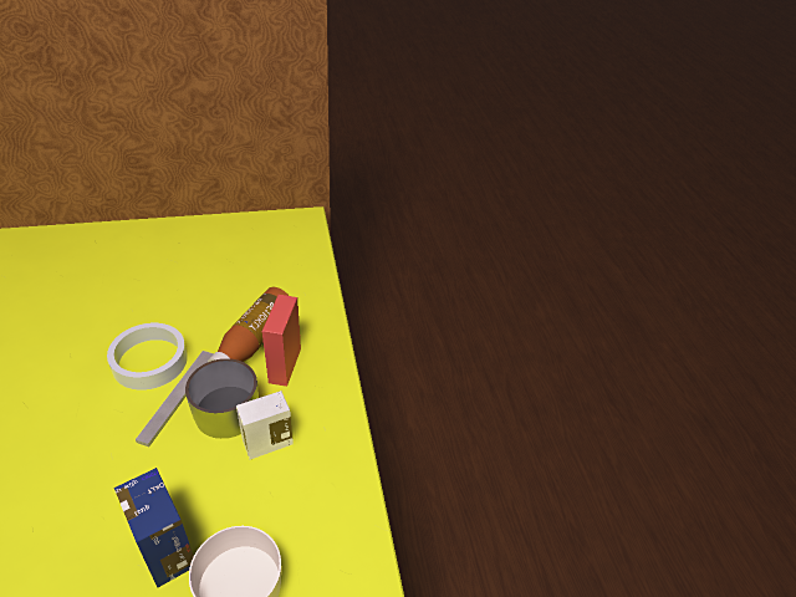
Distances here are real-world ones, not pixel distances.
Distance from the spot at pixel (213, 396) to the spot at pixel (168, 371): 2.5 inches
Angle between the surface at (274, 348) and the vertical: 0°
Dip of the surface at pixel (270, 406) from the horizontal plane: 0°
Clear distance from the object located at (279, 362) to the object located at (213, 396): 0.9 inches
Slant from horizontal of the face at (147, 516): 0°
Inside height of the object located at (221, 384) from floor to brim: 1.8 inches
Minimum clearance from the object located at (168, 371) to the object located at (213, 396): 1.9 inches
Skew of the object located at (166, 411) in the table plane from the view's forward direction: 15°
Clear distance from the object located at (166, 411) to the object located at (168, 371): 0.4 inches
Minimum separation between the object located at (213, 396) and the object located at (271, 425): 0.3 inches
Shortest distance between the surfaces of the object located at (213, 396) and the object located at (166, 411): 0.8 inches
